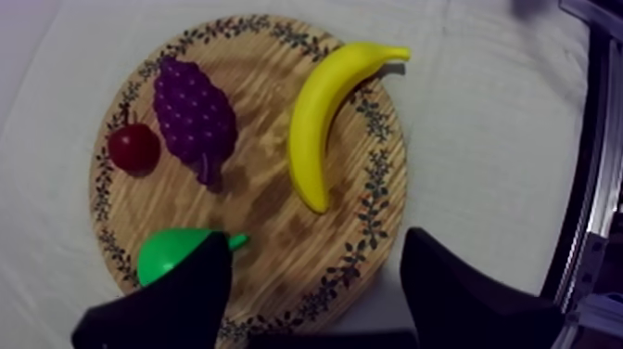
(1) depth from camera for the wooden board at 259,204
Measure in m. Digits only.
Solution: 0.327
(2) Estimate the camera's range to the spot at 553,37. Measure in m. Digits only.
Solution: 0.298
(3) camera-to-spot at 133,81 minus camera-to-spot at 590,257? Measure in m. Digits only.
Solution: 0.109
(4) how far away is the banana at 320,121 from the camera in this shot
Measure in m. Digits only.
Solution: 0.294
(5) Compare the depth of the spot at 18,104 and the spot at 603,117. Which is farther?
Solution: spot at 18,104
